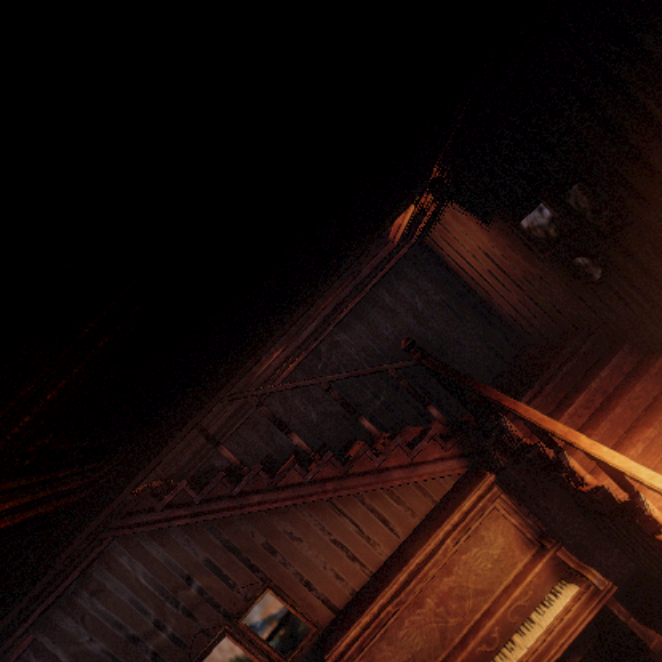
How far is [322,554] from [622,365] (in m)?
3.12

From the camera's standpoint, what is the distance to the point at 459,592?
3870 millimetres

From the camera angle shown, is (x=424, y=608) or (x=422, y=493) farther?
(x=422, y=493)

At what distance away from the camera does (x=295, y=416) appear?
5888mm

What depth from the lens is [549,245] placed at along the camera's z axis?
13.8 feet

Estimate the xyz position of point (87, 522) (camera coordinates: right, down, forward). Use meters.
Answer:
(-1.89, 1.50, 3.95)

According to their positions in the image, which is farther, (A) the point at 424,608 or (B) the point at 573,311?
(B) the point at 573,311

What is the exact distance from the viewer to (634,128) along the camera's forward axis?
2913mm

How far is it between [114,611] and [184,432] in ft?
5.64

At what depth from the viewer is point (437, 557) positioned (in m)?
3.88

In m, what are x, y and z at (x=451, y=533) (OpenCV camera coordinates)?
(1.00, 1.67, 3.96)

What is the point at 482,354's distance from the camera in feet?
20.0

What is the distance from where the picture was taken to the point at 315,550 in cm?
443

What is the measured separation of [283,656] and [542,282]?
415cm

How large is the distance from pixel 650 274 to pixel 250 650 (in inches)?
175

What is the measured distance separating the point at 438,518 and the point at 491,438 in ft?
2.91

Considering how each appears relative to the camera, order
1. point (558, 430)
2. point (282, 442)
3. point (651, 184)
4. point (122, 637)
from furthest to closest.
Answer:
1. point (282, 442)
2. point (122, 637)
3. point (558, 430)
4. point (651, 184)

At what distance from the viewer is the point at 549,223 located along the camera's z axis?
4.02 m

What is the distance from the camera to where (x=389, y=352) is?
6.05 meters

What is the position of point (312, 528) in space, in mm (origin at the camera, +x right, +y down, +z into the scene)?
(-162, 1799, 4459)

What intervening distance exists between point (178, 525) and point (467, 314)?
3963 millimetres

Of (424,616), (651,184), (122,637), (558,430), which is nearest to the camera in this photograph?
(651,184)

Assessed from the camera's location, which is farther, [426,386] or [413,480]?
[426,386]
